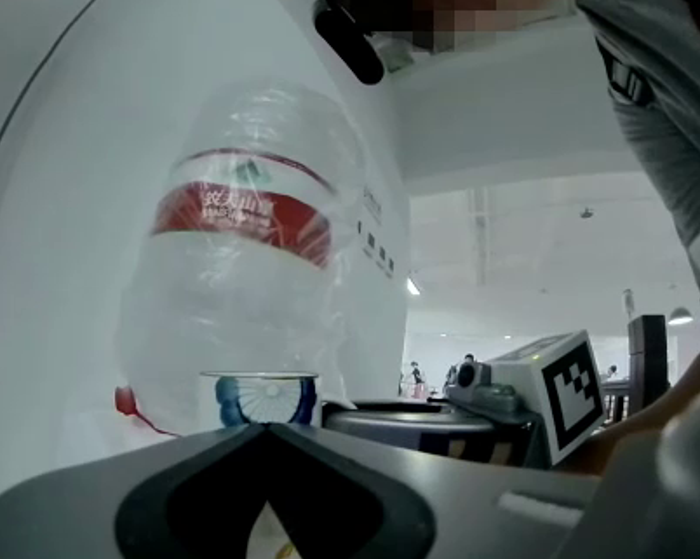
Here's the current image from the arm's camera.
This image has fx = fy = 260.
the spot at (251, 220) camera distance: 22 centimeters
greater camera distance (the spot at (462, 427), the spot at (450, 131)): the spot at (450, 131)
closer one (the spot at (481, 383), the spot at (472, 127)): the spot at (481, 383)
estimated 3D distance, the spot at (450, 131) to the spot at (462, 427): 202 centimeters
